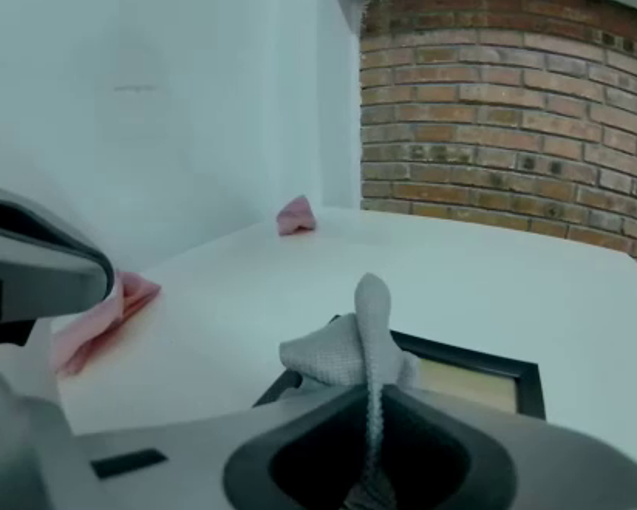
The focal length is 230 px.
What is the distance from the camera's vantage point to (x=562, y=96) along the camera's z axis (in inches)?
13.01

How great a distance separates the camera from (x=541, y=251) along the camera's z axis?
272mm

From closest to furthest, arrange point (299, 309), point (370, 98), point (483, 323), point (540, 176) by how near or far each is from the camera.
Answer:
point (483, 323) → point (299, 309) → point (540, 176) → point (370, 98)

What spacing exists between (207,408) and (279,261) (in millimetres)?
215

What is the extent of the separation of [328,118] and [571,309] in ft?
2.181

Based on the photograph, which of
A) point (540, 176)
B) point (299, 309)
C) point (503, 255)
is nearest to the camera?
point (299, 309)

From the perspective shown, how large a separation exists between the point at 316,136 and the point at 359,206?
0.989 feet

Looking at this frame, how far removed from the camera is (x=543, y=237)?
329mm

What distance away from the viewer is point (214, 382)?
0.149m

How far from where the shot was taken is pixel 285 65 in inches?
21.71

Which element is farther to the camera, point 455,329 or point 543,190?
point 543,190

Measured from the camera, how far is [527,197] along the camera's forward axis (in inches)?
18.62

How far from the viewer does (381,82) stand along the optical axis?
2.000 feet

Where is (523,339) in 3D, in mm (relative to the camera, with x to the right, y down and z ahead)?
(162, 68, 134)

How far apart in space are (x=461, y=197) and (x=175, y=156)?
72.4 centimetres

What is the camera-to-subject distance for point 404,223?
45.1 cm

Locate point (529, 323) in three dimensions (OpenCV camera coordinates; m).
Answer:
(0.183, 0.060, 0.146)

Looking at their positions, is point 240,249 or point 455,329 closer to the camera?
point 455,329

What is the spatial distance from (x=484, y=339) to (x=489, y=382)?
52 mm

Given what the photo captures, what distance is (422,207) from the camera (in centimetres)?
67.0

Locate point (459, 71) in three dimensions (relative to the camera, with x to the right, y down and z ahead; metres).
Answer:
(0.356, -0.519, 0.473)

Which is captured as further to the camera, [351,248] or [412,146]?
[412,146]

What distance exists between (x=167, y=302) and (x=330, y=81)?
63.7 centimetres
